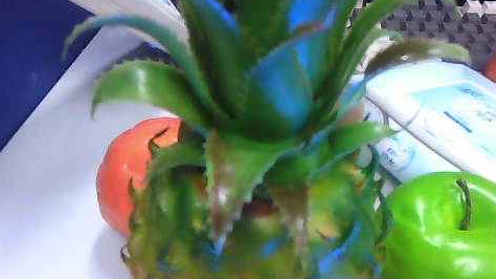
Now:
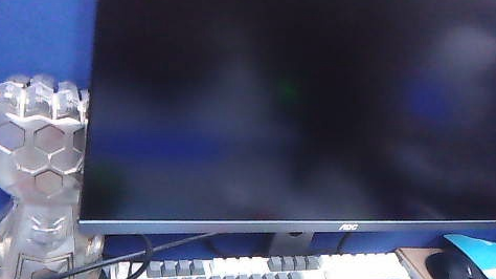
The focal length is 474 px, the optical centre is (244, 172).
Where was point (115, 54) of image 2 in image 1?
out of view
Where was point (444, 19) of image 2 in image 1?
out of view
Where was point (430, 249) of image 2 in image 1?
out of view
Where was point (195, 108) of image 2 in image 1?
out of view
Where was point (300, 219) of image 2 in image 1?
out of view
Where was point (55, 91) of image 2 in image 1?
out of view
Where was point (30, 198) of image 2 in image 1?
out of view
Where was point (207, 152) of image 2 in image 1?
out of view
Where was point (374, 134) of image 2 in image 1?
out of view
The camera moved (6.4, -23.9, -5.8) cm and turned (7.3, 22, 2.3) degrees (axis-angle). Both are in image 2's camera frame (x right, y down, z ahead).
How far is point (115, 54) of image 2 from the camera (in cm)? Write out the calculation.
In image 1: out of view, so can't triangulate
Depth by eye ≈ 37.6 cm
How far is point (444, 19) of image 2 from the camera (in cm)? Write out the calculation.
In image 1: out of view, so can't triangulate
Depth by eye ≈ 46.1 cm
